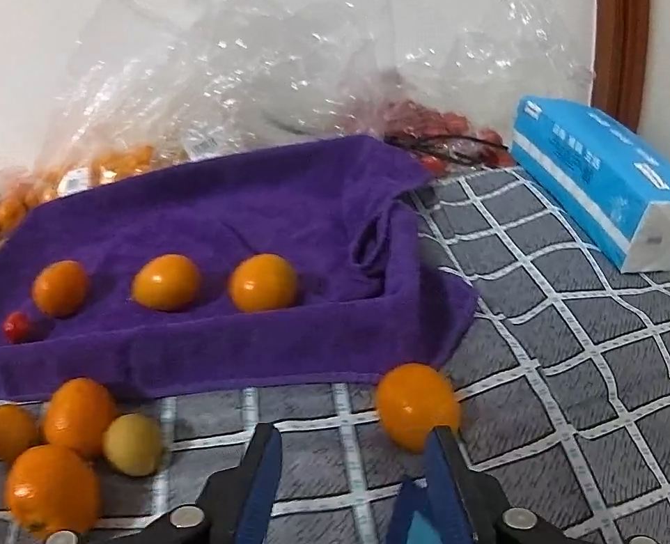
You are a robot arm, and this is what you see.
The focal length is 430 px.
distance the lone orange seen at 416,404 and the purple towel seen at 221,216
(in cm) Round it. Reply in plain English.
Close to 23 centimetres.

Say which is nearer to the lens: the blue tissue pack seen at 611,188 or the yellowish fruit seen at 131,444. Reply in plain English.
Pretty sure it's the yellowish fruit.

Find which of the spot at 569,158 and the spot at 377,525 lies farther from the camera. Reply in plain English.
The spot at 569,158 is further away.

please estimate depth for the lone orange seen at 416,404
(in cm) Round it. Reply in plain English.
That's 15 centimetres.

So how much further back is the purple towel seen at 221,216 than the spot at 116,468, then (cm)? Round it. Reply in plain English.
16 centimetres behind.

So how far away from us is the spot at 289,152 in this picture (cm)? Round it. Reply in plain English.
Looks like 34 centimetres.

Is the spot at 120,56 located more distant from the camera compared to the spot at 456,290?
Yes.

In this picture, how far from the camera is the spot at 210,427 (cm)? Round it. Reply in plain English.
Estimated at 18 centimetres.

